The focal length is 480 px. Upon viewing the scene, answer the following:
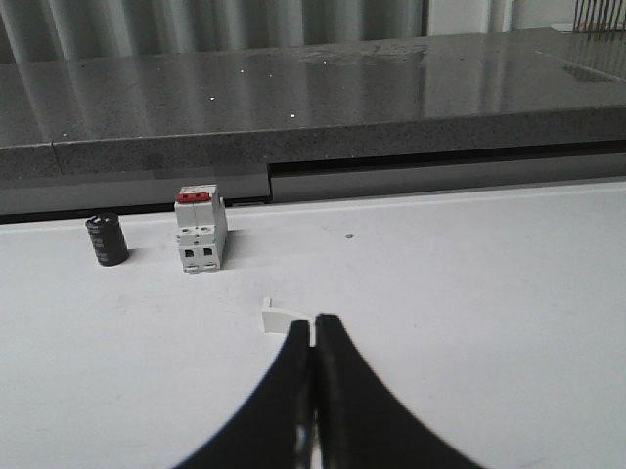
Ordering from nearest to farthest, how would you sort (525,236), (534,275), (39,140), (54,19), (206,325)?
1. (206,325)
2. (534,275)
3. (525,236)
4. (39,140)
5. (54,19)

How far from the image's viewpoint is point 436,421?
30.3cm

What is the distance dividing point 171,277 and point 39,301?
11.6cm

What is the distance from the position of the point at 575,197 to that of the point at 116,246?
0.504 meters

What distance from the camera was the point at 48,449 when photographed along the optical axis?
301mm

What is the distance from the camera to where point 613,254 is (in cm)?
45.5

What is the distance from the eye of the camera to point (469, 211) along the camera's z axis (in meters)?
0.542

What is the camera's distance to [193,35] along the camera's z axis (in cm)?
101.6

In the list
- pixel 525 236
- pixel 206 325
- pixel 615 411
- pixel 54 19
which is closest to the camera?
pixel 615 411

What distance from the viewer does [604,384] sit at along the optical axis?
1.056 feet

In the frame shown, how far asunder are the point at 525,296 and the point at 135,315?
0.330 m

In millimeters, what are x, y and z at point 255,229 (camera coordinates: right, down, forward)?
(-60, 7, 532)

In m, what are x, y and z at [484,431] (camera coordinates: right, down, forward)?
(0.106, 0.127, 0.296)

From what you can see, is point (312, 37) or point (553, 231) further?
point (312, 37)

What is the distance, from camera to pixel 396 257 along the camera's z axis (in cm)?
46.9

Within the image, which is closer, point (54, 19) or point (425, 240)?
point (425, 240)

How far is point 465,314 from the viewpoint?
390 mm

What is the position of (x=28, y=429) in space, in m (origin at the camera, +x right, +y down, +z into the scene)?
(-0.183, 0.134, 0.315)

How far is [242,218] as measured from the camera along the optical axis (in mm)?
557

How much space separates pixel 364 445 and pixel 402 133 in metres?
0.500

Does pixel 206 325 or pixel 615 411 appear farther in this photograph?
pixel 206 325

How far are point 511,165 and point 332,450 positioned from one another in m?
0.577

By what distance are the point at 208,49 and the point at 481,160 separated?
0.701 m
